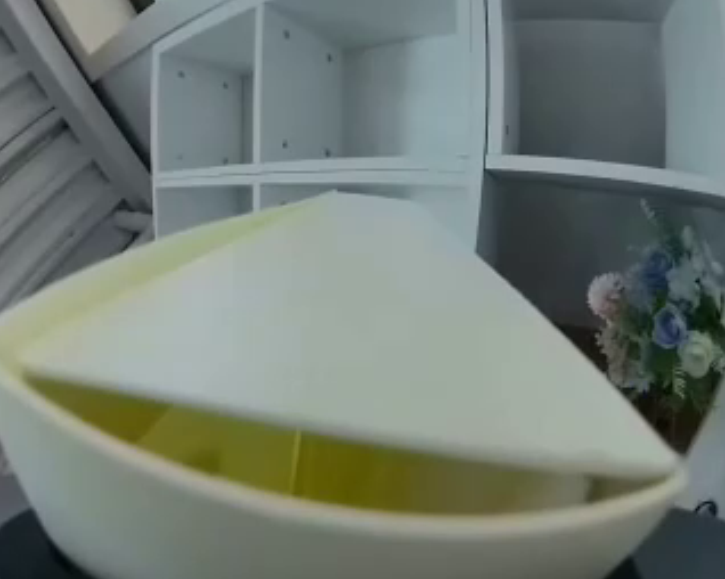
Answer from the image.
> Tell me how far into the scene the white shelf at x=575, y=51 sits, measured from the camera. Tell me briefly.
45.5cm.
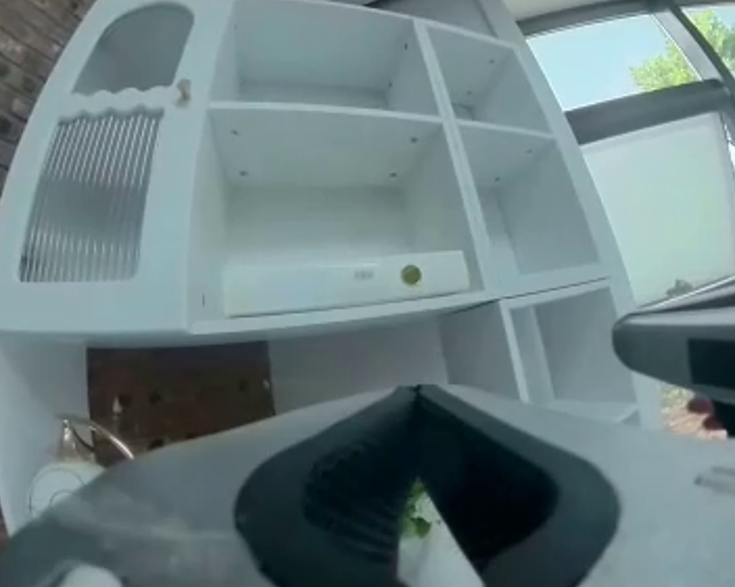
> Tell me how far into the scene point x=272, y=21 sits, measured from the camera. Tell me briefly.
49.3cm.
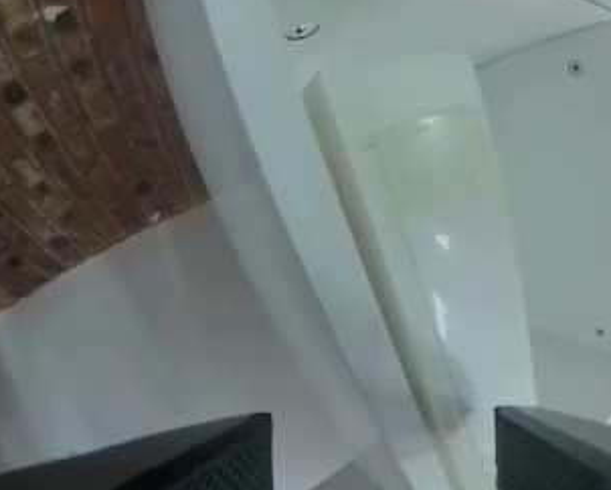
> Tell me how far into the scene point x=512, y=134 sits, measured from the camera. Tell me briefly.
27.9cm.
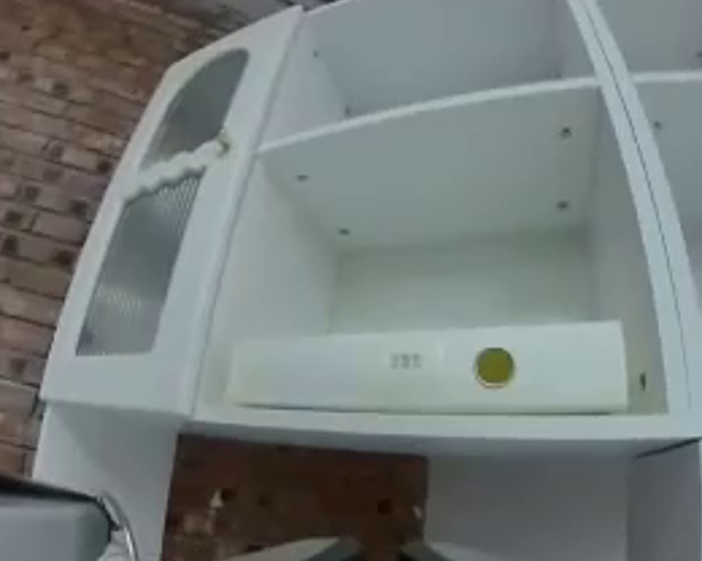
> Tell me how far into the scene point x=174, y=322 sits, measured from the camera. Tell me briefly.
39.1cm.
